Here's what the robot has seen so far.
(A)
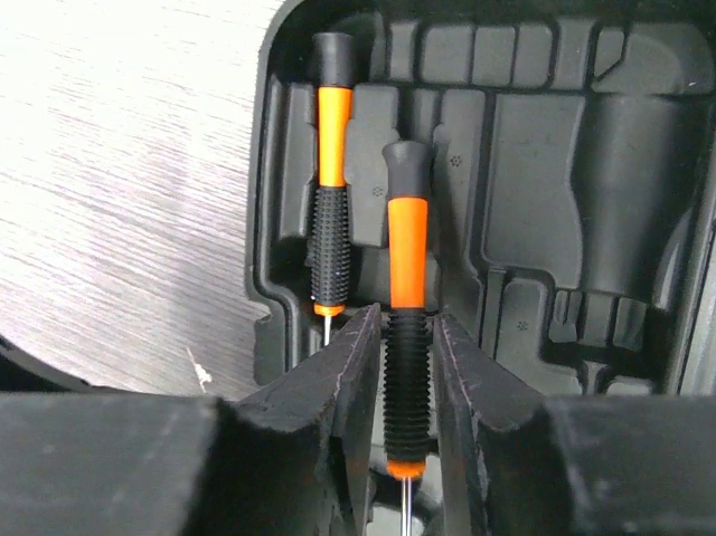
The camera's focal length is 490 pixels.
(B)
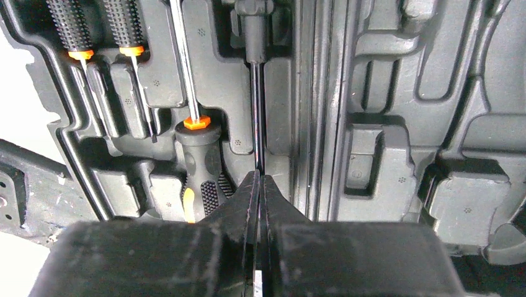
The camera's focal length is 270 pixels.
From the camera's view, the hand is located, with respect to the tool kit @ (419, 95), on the left.
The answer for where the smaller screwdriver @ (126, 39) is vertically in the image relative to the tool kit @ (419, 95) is up.
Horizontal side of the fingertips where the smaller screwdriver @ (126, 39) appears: left
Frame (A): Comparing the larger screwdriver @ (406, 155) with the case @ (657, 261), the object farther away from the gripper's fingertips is the case.
